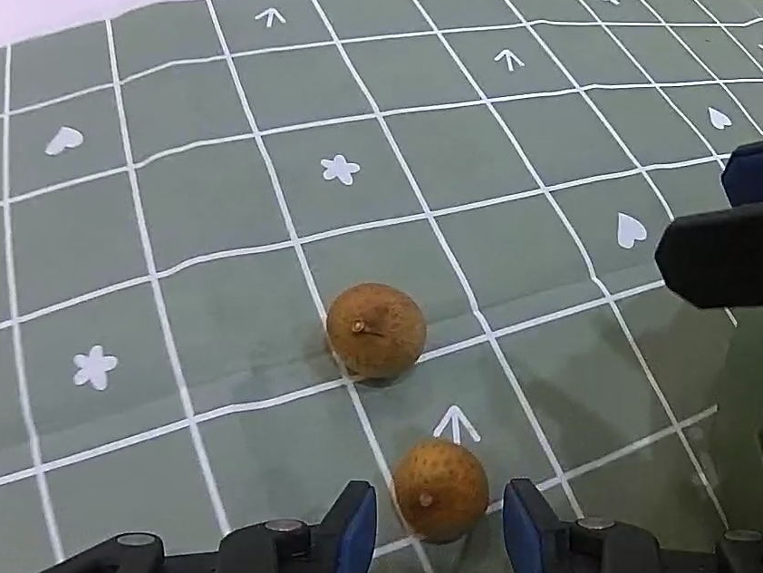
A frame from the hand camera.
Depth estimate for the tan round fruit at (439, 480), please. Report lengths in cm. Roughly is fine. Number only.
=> 17
